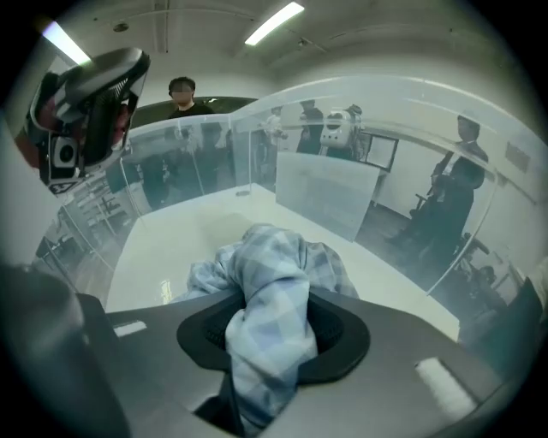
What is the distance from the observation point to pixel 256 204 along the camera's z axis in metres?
0.468

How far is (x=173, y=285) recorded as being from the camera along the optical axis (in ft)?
0.677

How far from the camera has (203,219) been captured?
0.393 m

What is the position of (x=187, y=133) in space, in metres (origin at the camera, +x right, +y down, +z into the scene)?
(-0.211, -0.213, 0.243)

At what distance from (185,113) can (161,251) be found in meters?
1.203

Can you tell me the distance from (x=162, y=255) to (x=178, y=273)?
0.298ft

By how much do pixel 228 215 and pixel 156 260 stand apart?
0.809 feet

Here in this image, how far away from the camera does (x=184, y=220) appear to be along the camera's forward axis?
389mm

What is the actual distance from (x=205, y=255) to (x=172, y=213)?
0.986 ft

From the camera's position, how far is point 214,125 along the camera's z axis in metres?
0.271

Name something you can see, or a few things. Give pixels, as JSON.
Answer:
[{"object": "checked cloth", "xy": [265, 316]}]

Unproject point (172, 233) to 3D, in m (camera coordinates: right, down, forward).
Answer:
(-0.311, 0.038, 0.335)

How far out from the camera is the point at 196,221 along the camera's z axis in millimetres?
386

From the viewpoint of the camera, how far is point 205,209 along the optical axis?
0.448 meters

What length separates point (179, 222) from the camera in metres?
0.378
